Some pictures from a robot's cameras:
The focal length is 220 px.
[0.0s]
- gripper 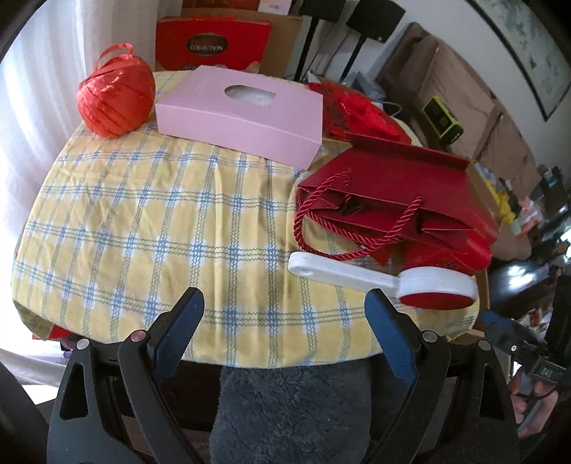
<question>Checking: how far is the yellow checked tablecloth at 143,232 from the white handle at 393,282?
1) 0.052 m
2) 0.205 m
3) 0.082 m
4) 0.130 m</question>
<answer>2</answer>
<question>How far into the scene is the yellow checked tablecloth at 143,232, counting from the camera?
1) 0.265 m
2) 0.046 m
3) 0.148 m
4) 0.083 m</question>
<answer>3</answer>
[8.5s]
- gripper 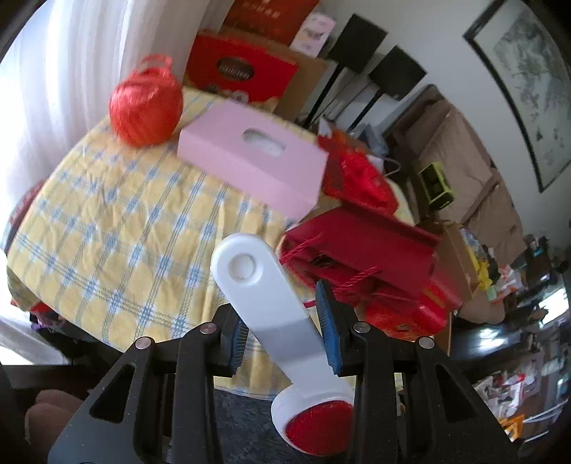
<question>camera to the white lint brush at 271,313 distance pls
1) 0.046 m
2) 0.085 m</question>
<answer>2</answer>
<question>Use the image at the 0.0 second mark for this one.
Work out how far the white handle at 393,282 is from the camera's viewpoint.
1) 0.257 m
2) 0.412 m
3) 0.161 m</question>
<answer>3</answer>
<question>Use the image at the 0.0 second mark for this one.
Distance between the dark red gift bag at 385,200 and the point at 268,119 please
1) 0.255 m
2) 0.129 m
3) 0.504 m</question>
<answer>2</answer>
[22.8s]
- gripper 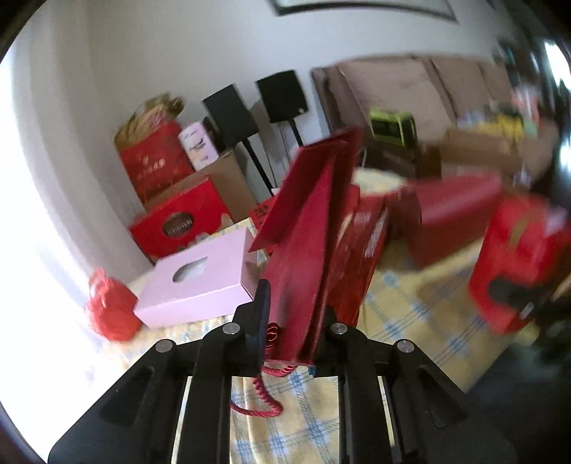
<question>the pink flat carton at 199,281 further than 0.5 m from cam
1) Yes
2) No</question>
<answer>2</answer>
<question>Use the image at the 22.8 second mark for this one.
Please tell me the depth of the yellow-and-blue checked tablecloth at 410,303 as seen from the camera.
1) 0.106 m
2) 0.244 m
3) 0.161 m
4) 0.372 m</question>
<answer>3</answer>
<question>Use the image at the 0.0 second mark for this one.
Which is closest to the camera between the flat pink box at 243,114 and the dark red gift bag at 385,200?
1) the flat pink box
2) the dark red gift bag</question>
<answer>2</answer>
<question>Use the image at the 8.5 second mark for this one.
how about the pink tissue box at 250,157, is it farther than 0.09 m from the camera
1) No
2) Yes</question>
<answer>2</answer>
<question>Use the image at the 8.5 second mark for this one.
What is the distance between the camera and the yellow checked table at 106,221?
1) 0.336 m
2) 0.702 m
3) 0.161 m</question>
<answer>3</answer>
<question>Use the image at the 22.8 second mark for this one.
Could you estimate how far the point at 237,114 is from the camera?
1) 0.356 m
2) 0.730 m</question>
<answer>2</answer>
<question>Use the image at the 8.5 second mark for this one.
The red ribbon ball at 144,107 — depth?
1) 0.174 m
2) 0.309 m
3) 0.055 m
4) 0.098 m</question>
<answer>1</answer>
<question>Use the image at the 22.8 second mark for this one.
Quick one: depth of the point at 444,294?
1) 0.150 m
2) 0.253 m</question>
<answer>1</answer>
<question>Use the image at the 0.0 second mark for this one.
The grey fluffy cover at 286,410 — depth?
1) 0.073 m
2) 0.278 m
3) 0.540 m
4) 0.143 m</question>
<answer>4</answer>
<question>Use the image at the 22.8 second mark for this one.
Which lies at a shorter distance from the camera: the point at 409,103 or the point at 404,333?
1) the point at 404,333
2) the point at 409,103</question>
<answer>1</answer>
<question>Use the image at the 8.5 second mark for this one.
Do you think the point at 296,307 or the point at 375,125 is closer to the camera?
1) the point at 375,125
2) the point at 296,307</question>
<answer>2</answer>
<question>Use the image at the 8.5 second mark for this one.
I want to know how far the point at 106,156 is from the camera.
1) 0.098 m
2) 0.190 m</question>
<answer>2</answer>
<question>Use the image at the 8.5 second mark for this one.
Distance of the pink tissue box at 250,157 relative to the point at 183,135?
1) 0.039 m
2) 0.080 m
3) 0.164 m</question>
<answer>2</answer>
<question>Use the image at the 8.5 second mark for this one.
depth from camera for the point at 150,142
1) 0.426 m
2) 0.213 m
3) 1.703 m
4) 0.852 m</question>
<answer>2</answer>
